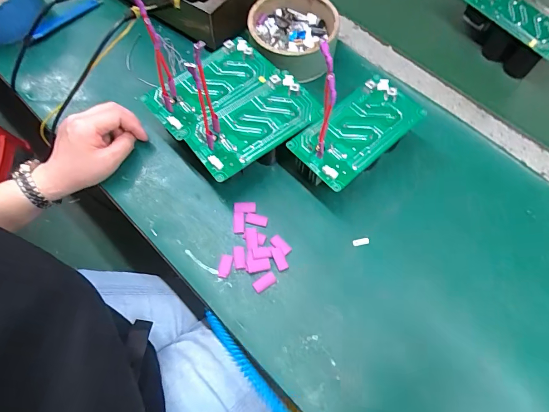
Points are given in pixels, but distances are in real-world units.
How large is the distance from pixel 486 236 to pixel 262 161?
27.3 cm

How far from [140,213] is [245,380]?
26.0 cm

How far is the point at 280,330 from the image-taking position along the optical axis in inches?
14.31

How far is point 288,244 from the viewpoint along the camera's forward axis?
0.40 m

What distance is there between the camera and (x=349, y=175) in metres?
0.38

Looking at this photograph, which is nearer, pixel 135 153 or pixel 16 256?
pixel 16 256

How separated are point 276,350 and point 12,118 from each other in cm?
148.0

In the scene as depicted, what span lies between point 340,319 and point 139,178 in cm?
29.0

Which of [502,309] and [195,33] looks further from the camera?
[195,33]

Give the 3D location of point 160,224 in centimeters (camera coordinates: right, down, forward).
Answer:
(-13.3, 2.1, 40.9)

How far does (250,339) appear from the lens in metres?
0.36

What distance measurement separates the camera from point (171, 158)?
1.473ft

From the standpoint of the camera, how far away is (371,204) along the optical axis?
1.379 feet

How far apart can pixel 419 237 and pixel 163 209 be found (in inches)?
11.80

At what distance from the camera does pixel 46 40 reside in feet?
1.67

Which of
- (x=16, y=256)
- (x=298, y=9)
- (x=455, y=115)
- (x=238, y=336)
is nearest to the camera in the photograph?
(x=16, y=256)

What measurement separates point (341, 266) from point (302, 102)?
0.648 feet

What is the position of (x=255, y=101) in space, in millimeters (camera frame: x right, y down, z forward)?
(-22, -123, 413)

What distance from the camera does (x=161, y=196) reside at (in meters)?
0.42

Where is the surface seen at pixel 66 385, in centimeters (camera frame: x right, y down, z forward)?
(-12.8, 11.0, 21.5)

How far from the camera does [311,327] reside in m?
0.36

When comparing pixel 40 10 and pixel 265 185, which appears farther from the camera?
pixel 40 10

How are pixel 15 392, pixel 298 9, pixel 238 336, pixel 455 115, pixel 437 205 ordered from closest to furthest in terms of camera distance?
pixel 15 392, pixel 238 336, pixel 437 205, pixel 455 115, pixel 298 9
